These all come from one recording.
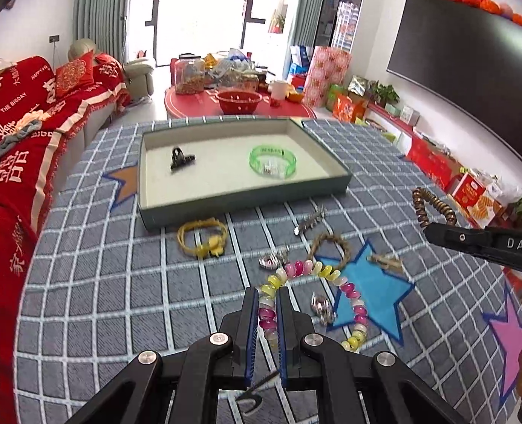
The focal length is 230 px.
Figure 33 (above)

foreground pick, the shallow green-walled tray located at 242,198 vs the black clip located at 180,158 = The shallow green-walled tray.
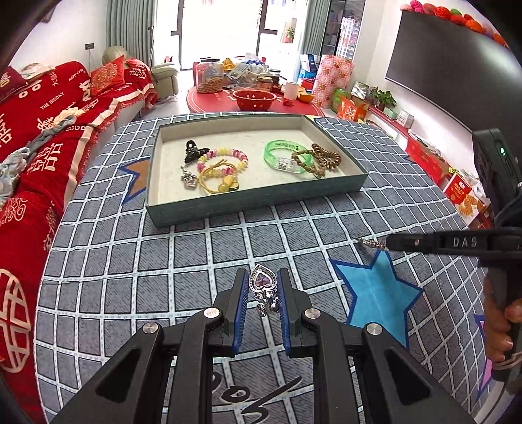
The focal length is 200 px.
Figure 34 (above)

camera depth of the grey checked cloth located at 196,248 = 19cm.
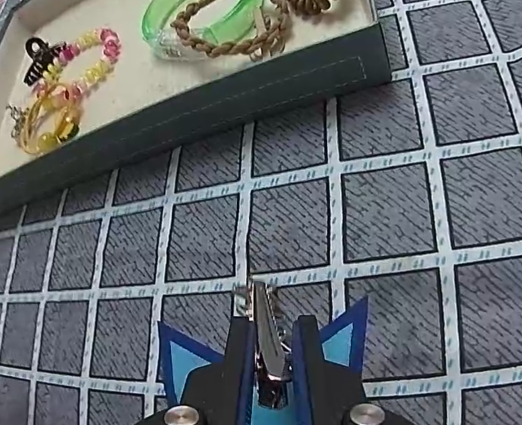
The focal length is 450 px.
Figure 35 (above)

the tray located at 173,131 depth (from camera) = 20cm.
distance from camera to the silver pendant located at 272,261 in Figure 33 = 23cm.
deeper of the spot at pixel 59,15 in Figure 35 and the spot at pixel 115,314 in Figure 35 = The spot at pixel 59,15 in Figure 35.
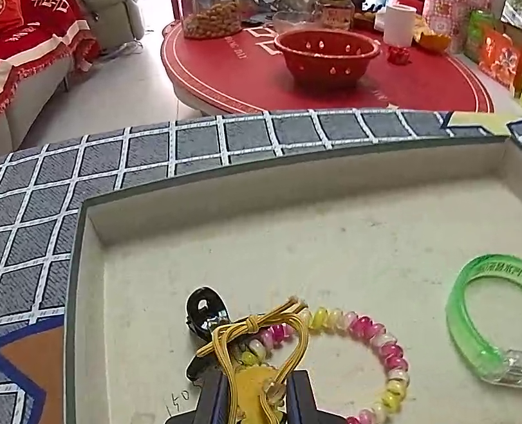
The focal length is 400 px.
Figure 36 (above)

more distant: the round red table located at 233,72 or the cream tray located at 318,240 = The round red table.
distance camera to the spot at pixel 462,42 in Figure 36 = 213cm.
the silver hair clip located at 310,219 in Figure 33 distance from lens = 28cm.
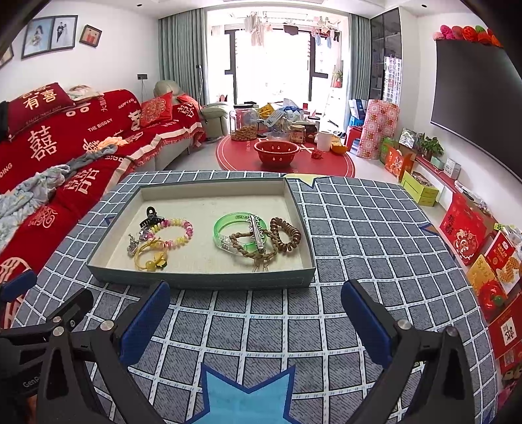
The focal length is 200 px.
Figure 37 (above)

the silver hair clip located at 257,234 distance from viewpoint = 25cm.
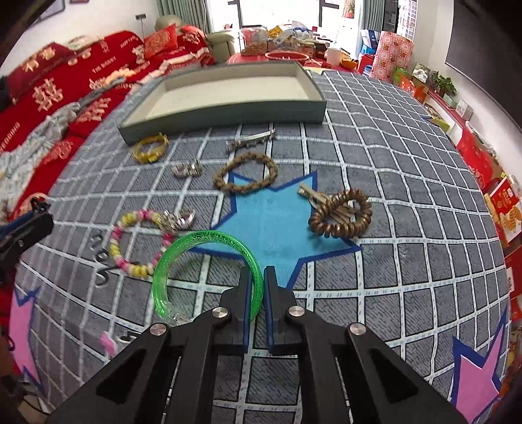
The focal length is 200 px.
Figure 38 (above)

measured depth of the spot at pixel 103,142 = 27cm.
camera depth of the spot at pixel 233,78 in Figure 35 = 17cm.
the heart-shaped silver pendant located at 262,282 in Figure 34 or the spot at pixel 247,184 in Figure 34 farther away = The spot at pixel 247,184 in Figure 34.
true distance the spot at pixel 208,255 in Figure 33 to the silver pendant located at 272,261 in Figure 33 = 7cm.
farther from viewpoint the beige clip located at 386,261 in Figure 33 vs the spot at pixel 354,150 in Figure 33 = The spot at pixel 354,150 in Figure 33.
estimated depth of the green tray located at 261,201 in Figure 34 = 23cm.
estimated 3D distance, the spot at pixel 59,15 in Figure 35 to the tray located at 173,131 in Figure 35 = 25cm.
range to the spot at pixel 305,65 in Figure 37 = 360cm.
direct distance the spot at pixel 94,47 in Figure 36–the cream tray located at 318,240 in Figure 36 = 218cm.
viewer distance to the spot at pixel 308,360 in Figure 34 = 14cm.
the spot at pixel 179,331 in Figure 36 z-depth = 18cm.
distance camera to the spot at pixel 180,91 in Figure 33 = 104cm.
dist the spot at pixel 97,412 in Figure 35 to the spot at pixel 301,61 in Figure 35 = 17cm.
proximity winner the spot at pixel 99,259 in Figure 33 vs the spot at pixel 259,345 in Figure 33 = The spot at pixel 259,345 in Figure 33.
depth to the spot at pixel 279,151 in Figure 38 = 20cm.
